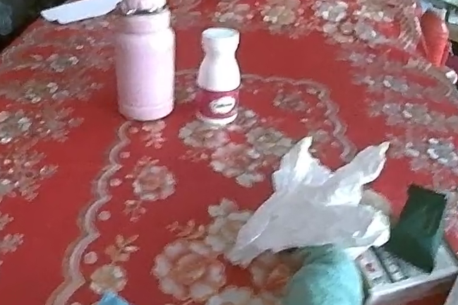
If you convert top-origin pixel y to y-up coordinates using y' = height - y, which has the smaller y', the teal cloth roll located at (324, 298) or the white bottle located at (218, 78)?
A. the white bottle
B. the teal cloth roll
B. the teal cloth roll
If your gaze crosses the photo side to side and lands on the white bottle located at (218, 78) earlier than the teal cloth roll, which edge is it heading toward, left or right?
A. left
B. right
B. right
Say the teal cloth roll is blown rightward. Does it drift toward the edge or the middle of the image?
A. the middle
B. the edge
B. the edge
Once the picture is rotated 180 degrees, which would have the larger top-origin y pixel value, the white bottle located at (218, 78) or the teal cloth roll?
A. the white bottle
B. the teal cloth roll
A. the white bottle
